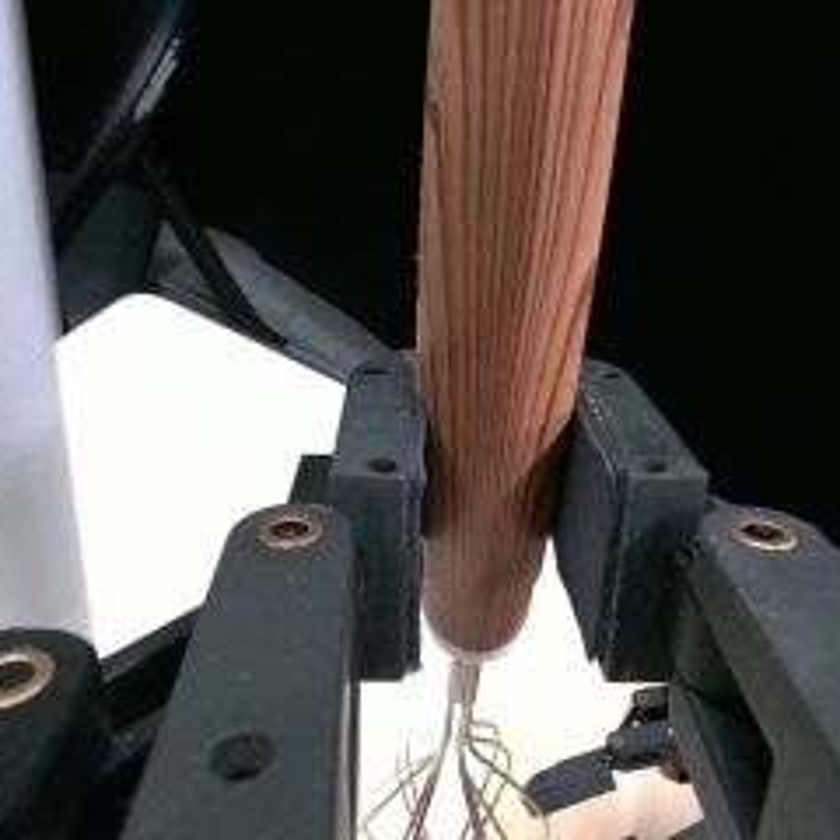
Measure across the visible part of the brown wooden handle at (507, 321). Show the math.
True span: about 2.0 cm
Edges: (418, 310), (585, 332)
Span in the image = sqrt((585 - 418)^2 + (332 - 310)^2) = 168 px
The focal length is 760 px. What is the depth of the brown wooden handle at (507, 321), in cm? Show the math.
Depth = focal length * true span / span in the image = 760 * 2.0 / 168 = 9.0 cm
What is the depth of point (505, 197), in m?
0.08
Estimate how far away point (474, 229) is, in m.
0.08
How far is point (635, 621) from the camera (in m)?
0.09
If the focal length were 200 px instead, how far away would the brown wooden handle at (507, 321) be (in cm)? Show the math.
Depth = focal length * true span / span in the image = 200 * 2.0 / 168 = 2.4 cm
